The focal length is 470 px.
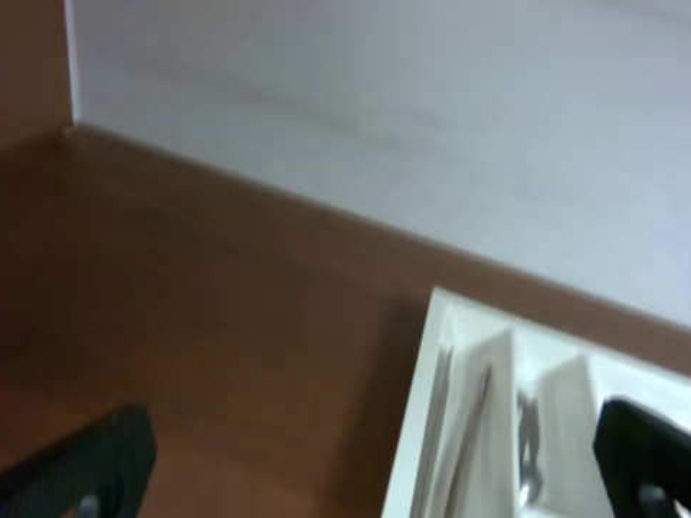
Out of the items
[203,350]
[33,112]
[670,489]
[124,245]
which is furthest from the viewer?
[33,112]

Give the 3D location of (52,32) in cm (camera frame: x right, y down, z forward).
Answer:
(-38.4, -29.8, 63.9)

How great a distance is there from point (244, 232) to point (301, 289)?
122mm

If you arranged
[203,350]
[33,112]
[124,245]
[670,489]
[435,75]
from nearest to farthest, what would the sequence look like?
[670,489], [203,350], [124,245], [435,75], [33,112]

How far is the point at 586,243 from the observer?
2.065ft

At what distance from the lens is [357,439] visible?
39.7 cm

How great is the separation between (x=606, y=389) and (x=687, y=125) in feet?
1.061

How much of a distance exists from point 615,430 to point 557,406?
436 millimetres

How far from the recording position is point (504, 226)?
2.134 ft

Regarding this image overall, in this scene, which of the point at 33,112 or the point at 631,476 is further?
the point at 33,112

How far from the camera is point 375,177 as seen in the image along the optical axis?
66.7 centimetres

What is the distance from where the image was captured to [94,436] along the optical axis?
0.080 metres

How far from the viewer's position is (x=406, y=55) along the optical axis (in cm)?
57.0

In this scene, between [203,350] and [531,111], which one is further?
[531,111]

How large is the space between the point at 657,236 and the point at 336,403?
0.487 metres

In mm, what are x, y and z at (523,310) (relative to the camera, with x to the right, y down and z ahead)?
(234, 67, 599)

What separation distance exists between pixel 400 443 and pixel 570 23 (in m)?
0.480

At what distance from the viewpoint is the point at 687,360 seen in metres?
0.587

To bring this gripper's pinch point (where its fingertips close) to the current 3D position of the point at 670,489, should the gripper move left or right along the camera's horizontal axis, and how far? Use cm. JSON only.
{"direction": "right", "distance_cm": 4.5}

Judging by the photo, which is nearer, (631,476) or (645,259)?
(631,476)

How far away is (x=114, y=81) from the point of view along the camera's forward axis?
0.698 metres

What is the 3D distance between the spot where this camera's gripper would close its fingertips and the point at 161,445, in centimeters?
32.0

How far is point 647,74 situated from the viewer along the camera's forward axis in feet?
1.657

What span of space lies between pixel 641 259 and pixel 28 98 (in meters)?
0.852

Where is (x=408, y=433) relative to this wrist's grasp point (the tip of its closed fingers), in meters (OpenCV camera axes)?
(0.042, 0.100, 0.259)

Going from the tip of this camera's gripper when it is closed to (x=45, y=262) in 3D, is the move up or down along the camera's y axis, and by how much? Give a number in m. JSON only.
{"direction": "up", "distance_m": 0.030}

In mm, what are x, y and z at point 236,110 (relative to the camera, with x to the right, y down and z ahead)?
(-152, -210, 670)
